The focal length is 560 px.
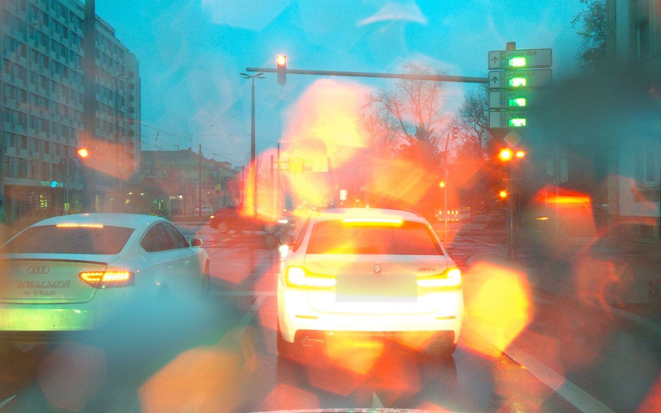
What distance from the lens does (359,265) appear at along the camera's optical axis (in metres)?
4.89

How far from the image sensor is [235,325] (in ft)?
16.4

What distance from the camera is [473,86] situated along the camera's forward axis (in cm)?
1655

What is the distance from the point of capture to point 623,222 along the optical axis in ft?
58.8

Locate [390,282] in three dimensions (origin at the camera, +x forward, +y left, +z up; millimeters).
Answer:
(4899, -481, -669)

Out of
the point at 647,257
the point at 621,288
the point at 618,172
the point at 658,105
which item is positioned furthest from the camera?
the point at 618,172

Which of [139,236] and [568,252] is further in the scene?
[568,252]

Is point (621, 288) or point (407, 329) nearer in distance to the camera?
point (407, 329)

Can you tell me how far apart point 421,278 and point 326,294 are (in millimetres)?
852

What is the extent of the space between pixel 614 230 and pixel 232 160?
1403 inches

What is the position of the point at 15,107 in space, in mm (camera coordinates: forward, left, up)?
(69131, 39872, 11359)

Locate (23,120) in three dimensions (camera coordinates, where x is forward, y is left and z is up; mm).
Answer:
(71362, 40090, 10128)

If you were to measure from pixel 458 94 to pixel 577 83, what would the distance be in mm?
3311

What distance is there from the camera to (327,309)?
4863 millimetres

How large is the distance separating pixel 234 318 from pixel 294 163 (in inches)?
2553

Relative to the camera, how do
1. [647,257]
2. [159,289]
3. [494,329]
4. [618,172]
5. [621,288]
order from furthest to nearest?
[618,172]
[647,257]
[621,288]
[159,289]
[494,329]

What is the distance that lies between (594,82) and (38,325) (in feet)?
50.0

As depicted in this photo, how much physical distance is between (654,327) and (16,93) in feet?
256

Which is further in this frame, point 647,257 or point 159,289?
point 647,257

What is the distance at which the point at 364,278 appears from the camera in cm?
491

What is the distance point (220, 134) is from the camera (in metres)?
48.3

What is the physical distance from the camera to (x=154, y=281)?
5.64 m

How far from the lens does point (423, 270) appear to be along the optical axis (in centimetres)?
492
